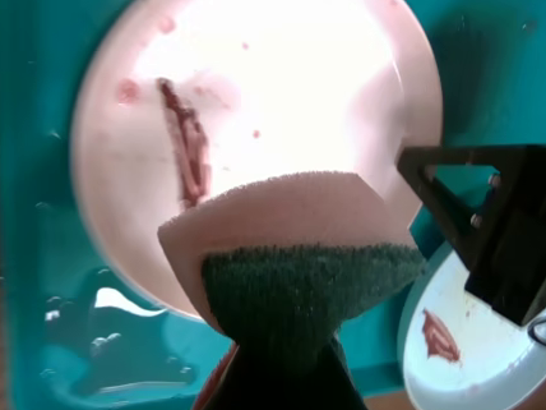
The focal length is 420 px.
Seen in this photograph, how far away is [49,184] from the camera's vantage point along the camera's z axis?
18.6 cm

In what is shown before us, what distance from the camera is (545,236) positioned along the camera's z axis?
0.159 metres

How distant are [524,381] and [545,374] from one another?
21 millimetres

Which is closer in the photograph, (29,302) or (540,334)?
(29,302)

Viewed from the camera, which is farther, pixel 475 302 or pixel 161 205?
pixel 475 302

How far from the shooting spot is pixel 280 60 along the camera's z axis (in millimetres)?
199

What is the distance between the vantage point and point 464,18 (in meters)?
0.225

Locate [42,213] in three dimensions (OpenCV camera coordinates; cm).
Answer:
(-10.5, 0.4, 19.1)

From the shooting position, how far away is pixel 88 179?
19.0 centimetres

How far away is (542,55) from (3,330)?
0.344m

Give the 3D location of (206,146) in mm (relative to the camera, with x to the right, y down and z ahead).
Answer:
(-33, -29, 203)

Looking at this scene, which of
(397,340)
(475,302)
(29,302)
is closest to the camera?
(29,302)

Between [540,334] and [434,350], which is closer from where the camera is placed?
[434,350]

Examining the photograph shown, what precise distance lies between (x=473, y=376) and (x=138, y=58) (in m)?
0.364

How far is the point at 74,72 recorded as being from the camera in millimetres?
172

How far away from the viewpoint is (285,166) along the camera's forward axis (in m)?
0.221

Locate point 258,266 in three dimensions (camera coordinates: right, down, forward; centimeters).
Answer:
(-0.3, 1.1, 7.5)

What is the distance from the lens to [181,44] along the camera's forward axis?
0.181 meters

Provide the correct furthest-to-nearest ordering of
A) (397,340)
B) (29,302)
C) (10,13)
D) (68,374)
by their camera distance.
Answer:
(397,340) → (68,374) → (29,302) → (10,13)

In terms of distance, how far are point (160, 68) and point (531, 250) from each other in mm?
173

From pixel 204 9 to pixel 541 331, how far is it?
393 millimetres

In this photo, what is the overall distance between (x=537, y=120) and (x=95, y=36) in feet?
0.900

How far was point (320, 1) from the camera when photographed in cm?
19.4
